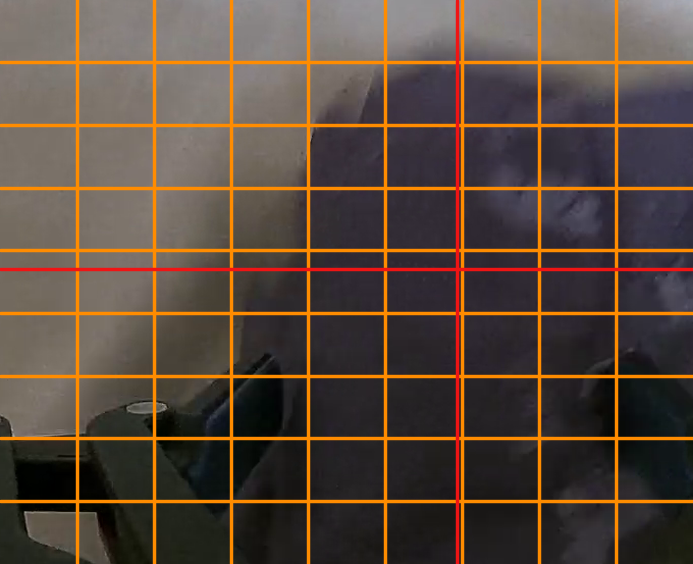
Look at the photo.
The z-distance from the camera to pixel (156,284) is 20.4 cm.
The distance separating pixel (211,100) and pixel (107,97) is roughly 3.8 cm.
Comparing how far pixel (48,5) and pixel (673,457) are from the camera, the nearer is pixel (673,457).
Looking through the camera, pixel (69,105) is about 24.8 cm away.
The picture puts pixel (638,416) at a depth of 11.4 cm.
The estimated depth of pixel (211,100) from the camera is 25.7 cm.
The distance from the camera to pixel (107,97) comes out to 25.3 cm.
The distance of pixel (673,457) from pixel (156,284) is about 14.5 cm.
